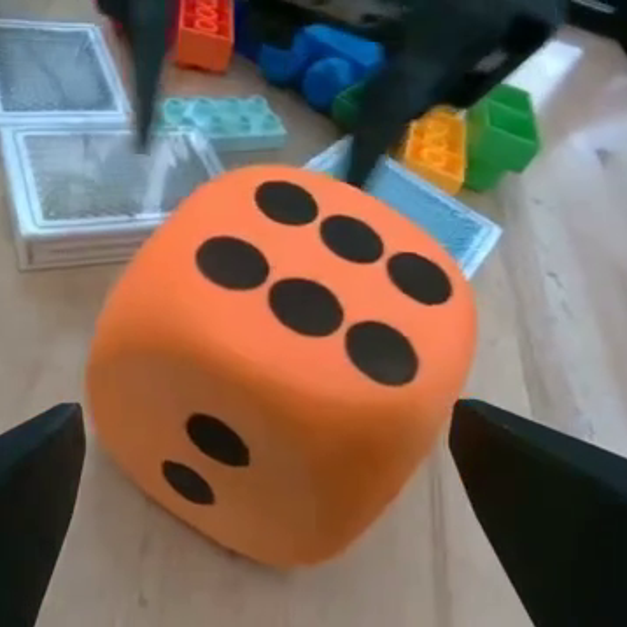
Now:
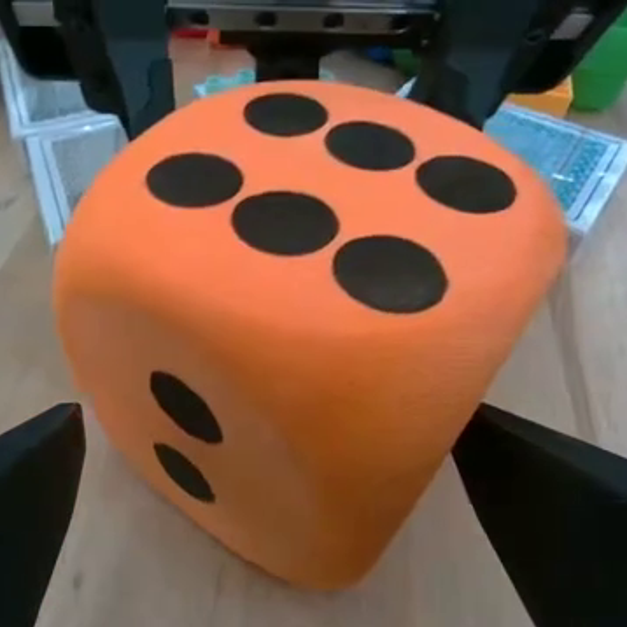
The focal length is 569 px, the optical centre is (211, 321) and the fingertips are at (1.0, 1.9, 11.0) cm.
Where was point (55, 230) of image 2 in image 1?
[26, 224]
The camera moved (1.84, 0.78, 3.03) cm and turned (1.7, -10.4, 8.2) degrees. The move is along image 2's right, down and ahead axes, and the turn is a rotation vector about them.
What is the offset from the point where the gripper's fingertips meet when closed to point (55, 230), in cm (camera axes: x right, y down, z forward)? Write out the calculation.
In image 1: (26, 224)
Lens distortion: small
With the camera's turn undone = (26, 224) rotated by (-1.7, 10.4, -8.2) degrees = (125, 264)
Shift in x = 125 - 55 = 70 px
Pixels from centre = 125 - 211 = -86 px
Depth = (focal length · move right - pixels from centre · move ahead) / shift = (569 · 1.84 - (-86) · 3.03) / 70 = (1046.96 - (-260.58)) / 70 = 1307.54 / 70 = 18.7 cm
Right of the camera = (x - centre x) · depth / focal length = (55 - 211) · 18.7 / 569 = -5.1 cm
Down from the camera = (y - centre y) · depth / focal length = (230 - 321) · 18.7 / 569 = -3.0 cm
From the fingertips = (right, down, depth) - fingertips = (-5.1, -3.0, 18.7) - (1.0, 1.9, 11.0) = (-6.1, -4.9, 7.7) cm
Between the fingers? no
